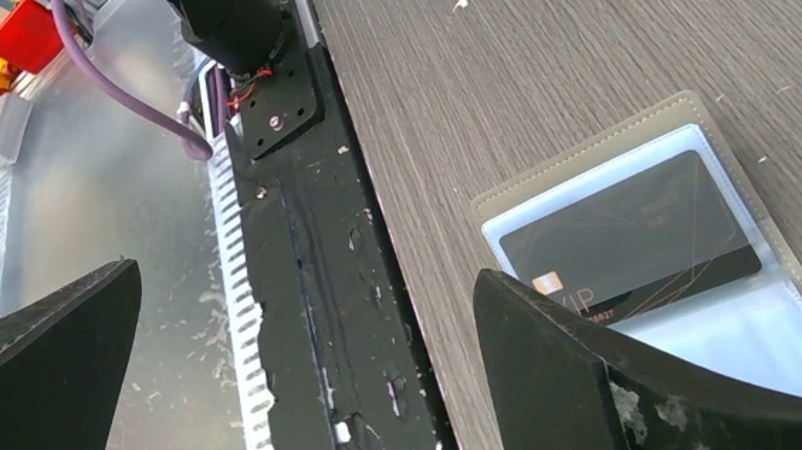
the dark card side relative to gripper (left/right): Right.
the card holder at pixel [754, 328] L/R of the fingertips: Right.
